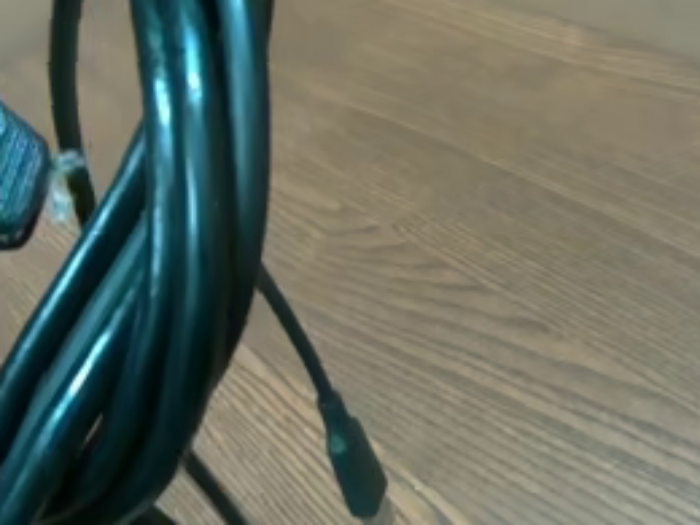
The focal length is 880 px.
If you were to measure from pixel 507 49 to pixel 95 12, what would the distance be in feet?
1.52

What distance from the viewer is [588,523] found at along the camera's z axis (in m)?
0.42

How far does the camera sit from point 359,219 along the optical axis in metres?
0.60

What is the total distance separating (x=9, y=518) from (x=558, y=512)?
373 millimetres

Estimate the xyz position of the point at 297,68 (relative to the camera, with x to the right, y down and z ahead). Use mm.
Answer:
(-46, -167, 759)

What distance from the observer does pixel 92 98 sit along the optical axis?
0.81 meters

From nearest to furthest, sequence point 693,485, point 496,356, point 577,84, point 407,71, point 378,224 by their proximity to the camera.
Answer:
point 693,485
point 496,356
point 378,224
point 577,84
point 407,71

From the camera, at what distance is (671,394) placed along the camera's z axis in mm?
454

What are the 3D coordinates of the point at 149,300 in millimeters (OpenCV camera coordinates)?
(-19, 4, 81)

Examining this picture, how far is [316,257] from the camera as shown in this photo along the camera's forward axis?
0.59m

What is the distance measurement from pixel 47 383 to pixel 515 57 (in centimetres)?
65.3

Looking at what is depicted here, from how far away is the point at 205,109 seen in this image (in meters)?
0.08

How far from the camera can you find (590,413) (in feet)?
1.50

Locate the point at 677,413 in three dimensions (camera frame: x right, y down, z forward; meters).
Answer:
(0.167, 0.077, 0.446)

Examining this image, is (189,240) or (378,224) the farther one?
(378,224)

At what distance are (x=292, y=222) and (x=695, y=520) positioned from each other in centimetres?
33.1

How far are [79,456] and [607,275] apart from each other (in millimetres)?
468

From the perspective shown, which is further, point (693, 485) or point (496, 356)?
point (496, 356)

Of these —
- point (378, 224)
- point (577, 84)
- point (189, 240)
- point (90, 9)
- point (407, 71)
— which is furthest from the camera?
point (90, 9)

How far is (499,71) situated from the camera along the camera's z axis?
0.69 meters

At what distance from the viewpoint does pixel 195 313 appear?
0.08 metres

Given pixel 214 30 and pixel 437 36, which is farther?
pixel 437 36

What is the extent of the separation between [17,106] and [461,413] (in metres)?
0.57
